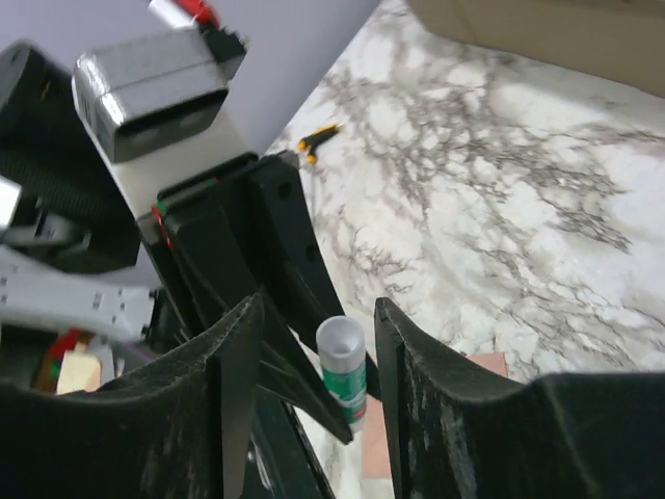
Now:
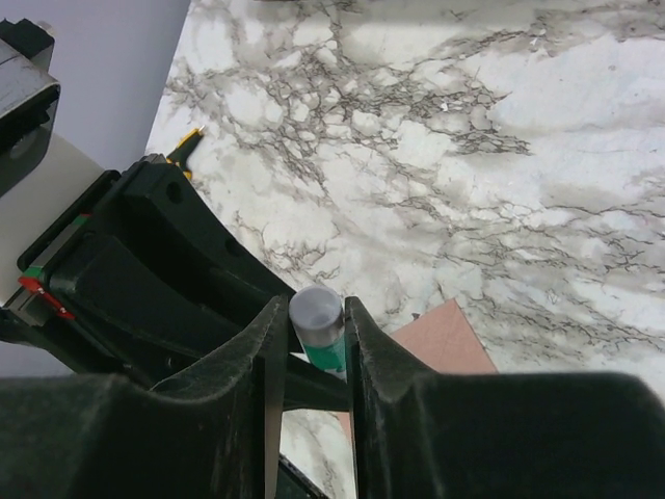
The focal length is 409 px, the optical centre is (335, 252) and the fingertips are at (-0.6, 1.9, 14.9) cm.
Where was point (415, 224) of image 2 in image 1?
[493, 274]
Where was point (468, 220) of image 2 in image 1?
[543, 290]
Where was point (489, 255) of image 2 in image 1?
[552, 328]
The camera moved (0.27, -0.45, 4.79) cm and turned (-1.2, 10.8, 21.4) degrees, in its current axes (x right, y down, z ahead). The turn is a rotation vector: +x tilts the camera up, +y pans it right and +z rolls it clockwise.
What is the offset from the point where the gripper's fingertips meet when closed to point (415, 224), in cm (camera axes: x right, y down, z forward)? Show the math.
Same point in image 1: (493, 274)
Lens distortion: small
Corrected for the turn = (493, 274) rotated by (1.2, -10.8, -21.4) degrees = (407, 222)
Shift in x = 407 - 415 = -8 px, too small to triangulate
Depth ≈ 38.4 cm
Right of the camera = (x - centre x) * depth / focal length = (415 - 335) * 38.4 / 409 = 7.5 cm
Down from the camera = (y - centre y) * depth / focal length = (224 - 252) * 38.4 / 409 = -2.6 cm
Offset = (right, down, depth) - fingertips = (7.5, -2.6, 38.4) - (-0.6, 1.9, 14.9) = (8.1, -4.5, 23.5) cm
If I closed now, would that point be between the fingertips? no
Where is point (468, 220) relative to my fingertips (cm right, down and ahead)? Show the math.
Same point in image 1: (543, 290)
Lens distortion: small, but the parallax is too slight for a reliable depth
Depth ≈ 35.7 cm
Right of the camera = (x - centre x) * depth / focal length = (468 - 335) * 35.7 / 409 = 11.6 cm
Down from the camera = (y - centre y) * depth / focal length = (220 - 252) * 35.7 / 409 = -2.8 cm
Offset = (right, down, depth) - fingertips = (11.6, -2.8, 35.7) - (-0.6, 1.9, 14.9) = (12.2, -4.7, 20.8) cm
If I closed now, would that point be between the fingertips? no
